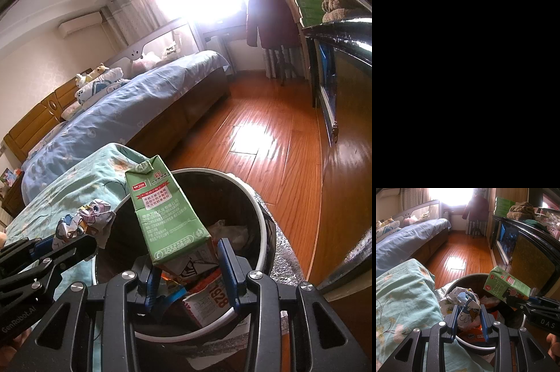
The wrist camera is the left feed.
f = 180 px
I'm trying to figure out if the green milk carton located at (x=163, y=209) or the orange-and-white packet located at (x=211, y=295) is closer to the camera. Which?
The green milk carton.

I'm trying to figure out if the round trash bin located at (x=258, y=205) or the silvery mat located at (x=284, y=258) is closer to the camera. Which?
The round trash bin.

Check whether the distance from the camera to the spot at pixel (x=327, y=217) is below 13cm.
Nope.

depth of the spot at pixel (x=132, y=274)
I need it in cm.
~7.7cm.

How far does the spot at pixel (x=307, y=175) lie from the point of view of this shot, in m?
~0.680m.

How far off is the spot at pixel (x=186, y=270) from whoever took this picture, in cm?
~9.6cm.

